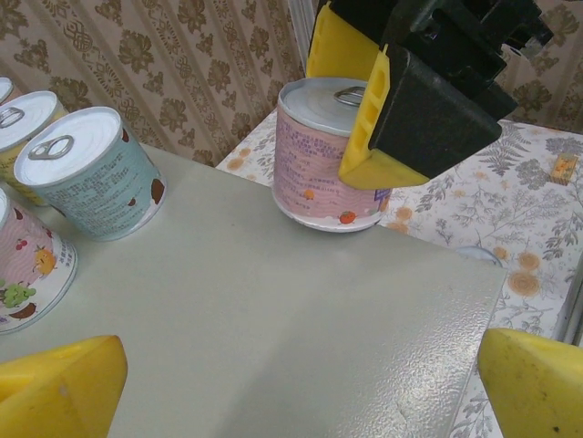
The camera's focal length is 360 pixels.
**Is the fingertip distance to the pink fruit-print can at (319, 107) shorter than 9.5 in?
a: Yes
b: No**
a

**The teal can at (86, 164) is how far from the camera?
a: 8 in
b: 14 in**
a

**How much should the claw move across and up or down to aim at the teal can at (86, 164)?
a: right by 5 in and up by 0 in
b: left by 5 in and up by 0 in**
b

